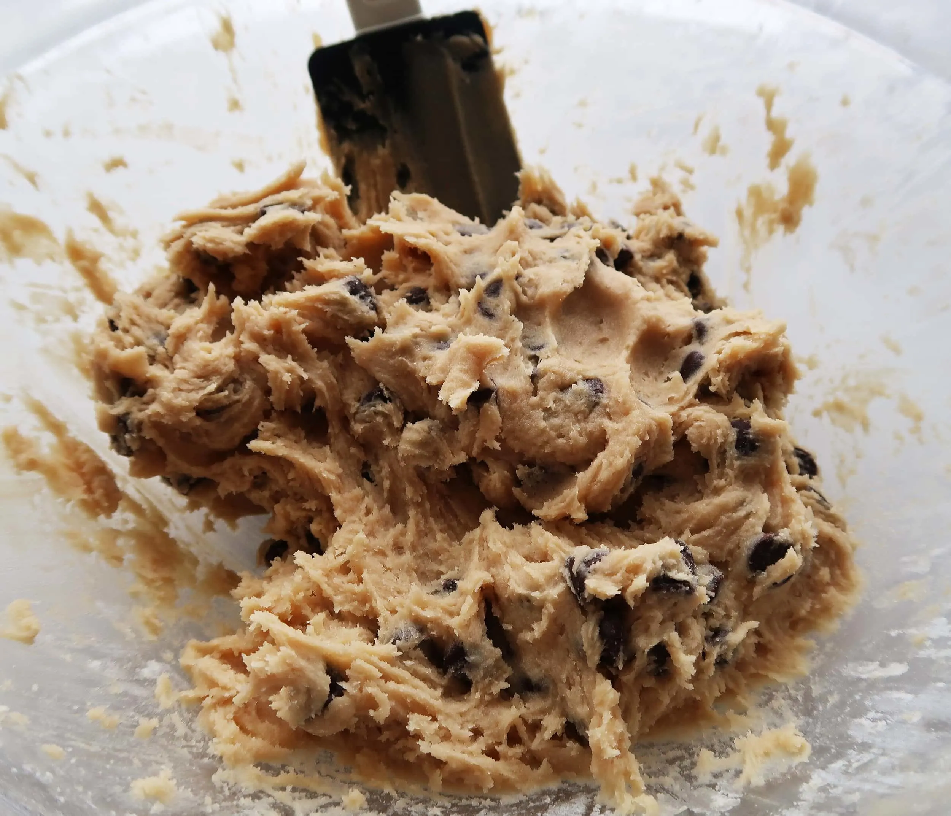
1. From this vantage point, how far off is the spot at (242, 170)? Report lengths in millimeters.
about 318 mm
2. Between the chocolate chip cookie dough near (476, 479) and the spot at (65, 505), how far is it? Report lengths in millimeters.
about 110 mm
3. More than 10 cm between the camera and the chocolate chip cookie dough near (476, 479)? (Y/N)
Y
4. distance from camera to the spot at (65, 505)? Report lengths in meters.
about 0.261 m
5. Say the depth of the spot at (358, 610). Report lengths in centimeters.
about 23.7 cm
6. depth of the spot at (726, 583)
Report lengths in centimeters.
about 23.6 cm
